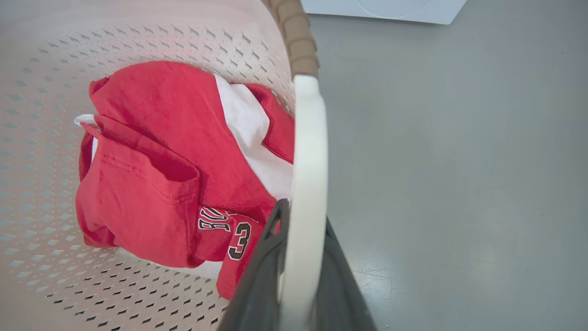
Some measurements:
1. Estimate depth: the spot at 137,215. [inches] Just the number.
6.1
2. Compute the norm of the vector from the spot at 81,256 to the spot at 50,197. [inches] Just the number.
2.4
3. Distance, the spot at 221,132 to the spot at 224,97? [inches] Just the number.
0.9
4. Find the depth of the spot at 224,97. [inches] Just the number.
5.9
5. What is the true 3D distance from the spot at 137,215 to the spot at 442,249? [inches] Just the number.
15.0
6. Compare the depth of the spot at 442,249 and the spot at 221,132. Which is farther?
spot at 442,249
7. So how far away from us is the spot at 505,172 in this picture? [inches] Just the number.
14.0
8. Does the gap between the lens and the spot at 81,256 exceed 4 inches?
Yes
